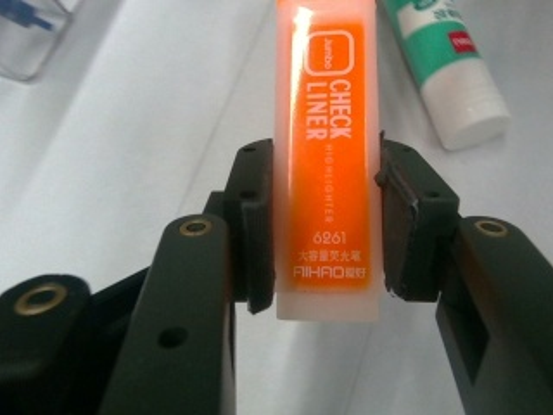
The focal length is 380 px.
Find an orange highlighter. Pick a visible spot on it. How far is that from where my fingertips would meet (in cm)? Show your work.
Where the fingertips would meet: pixel (313, 191), depth ≈ 10.8 cm
Orange highlighter: pixel (325, 134), depth ≈ 8.0 cm
Forward = object depth − fingertip depth = 8.0 − 10.8 = -2.8 cm
Right of the fingertips ≈ 0.1 cm
Down from the fingertips ≈ -1.1 cm
Distance = √(forward² + right² + down²) = √((-2.8)² + 0.1² + (-1.1)²) = 3.0 cm
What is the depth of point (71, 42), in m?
0.199
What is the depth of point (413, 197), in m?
0.068
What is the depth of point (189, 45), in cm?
18.9
